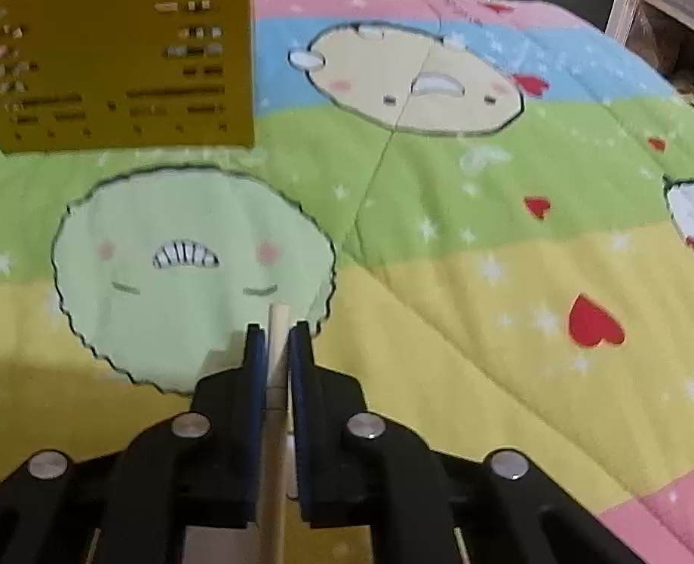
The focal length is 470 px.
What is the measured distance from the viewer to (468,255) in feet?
0.620

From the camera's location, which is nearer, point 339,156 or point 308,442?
point 308,442

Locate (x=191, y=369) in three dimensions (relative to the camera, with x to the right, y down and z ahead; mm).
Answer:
(-51, 30, 149)

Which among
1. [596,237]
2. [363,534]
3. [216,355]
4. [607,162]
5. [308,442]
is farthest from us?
[607,162]

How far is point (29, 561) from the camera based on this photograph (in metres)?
0.043

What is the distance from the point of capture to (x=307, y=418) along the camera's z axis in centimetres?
8.7

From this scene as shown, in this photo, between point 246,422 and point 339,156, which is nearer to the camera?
point 246,422

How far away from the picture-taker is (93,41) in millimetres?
168

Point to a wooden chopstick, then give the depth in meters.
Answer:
(275, 474), 0.111 meters

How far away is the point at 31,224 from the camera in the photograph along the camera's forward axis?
0.172m

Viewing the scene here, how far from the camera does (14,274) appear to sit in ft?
0.512

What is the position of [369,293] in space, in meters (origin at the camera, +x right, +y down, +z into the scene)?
(0.008, 0.004, 0.176)

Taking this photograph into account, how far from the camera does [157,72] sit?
0.615 ft

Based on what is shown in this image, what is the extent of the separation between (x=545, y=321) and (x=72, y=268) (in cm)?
18.9

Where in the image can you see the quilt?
(500, 248)

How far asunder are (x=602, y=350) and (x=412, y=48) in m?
0.239

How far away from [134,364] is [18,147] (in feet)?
0.526

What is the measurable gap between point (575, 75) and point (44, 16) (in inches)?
13.88

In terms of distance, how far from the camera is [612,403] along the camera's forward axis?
0.151 metres
